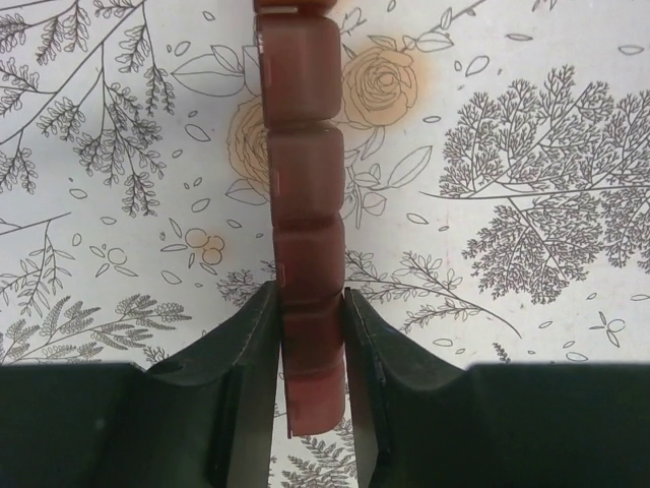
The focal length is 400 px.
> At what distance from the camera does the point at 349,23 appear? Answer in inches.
5.1 inches
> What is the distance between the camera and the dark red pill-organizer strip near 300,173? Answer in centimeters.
11.2 centimeters
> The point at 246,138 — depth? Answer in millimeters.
147 millimeters
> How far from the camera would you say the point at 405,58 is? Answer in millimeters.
134 millimeters
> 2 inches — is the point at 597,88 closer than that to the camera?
no
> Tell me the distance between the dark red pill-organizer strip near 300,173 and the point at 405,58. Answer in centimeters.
5.9 centimeters
